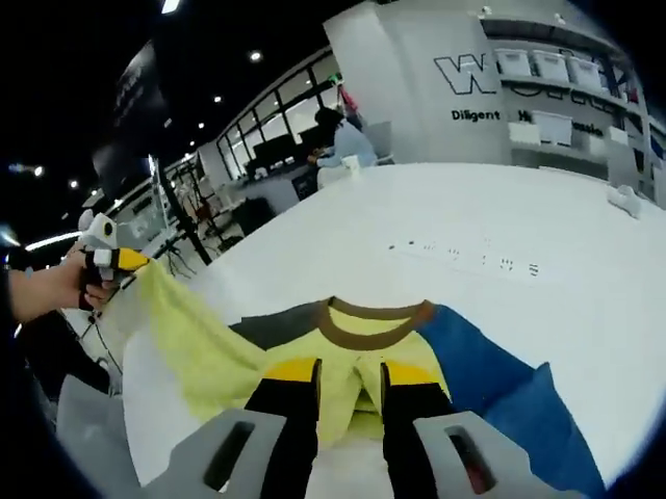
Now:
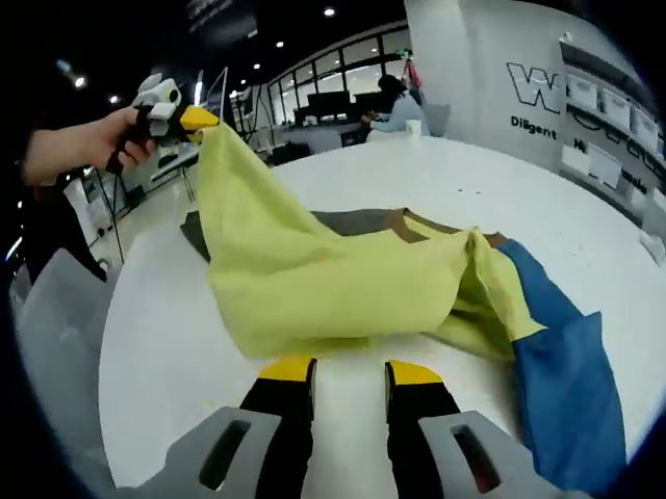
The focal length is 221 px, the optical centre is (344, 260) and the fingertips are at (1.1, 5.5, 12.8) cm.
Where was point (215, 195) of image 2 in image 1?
[167, 331]
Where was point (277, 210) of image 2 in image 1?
[213, 339]
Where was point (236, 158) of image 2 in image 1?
[173, 296]
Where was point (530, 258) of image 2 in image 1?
[462, 325]
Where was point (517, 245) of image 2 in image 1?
[448, 313]
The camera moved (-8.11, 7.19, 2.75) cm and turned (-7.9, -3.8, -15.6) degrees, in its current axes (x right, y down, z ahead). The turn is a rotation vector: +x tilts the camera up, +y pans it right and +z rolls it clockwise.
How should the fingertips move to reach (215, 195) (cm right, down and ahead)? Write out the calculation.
Match in image 1: (167, 331)
Lens distortion: too large to triangulate
Depth ≈ 18.3 cm
Right of the camera ≈ -12.6 cm
Down from the camera ≈ -6.3 cm
Offset = (right, down, depth) − fingertips = (-12.6, -6.3, 18.3) − (1.1, 5.5, 12.8) = (-13.7, -11.8, 5.5) cm
Between the fingers? no
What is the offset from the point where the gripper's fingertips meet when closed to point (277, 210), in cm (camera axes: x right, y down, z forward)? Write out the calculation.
Match in image 1: (213, 339)
Lens distortion: too large to triangulate
Depth ≈ 20.3 cm
Right of the camera ≈ -6.5 cm
Down from the camera ≈ -4.8 cm
Offset = (right, down, depth) − fingertips = (-6.5, -4.8, 20.3) − (1.1, 5.5, 12.8) = (-7.6, -10.3, 7.5) cm
Between the fingers? no
